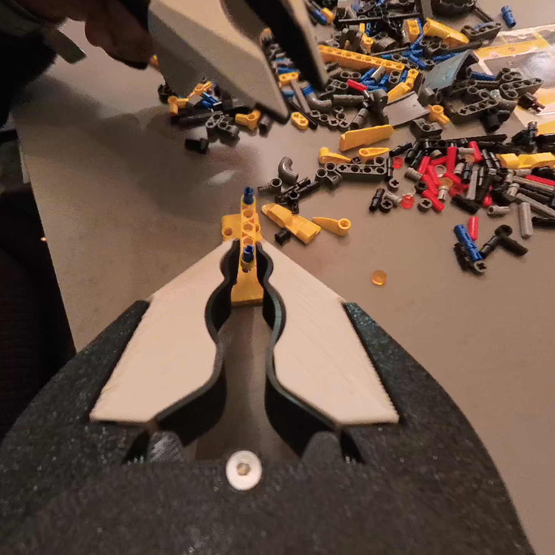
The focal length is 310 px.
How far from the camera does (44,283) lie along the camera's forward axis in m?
0.234

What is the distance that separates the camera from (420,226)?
19.7 cm

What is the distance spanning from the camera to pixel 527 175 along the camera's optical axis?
8.30 inches

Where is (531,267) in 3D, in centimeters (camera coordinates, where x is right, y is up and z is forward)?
(14.1, 0.6, 18.8)

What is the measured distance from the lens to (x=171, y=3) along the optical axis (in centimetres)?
10.9

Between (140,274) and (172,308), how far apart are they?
0.101m

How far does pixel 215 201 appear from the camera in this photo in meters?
0.200

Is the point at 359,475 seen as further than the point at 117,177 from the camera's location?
No

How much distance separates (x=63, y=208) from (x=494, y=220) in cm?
27.4

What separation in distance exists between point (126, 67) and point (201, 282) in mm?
261

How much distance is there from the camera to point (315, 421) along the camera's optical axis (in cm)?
6.8

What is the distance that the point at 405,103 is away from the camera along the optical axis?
0.773 feet

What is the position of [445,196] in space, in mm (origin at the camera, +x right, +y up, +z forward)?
(102, 51, 201)

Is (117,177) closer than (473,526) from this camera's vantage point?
No

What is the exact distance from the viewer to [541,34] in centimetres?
27.7

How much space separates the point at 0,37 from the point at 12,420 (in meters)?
0.257

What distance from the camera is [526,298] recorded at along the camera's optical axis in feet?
0.592

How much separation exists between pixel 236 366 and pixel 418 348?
3.69 inches

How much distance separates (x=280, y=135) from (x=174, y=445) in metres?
0.216

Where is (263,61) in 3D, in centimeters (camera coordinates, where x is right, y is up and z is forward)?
(-0.7, 8.8, 12.4)
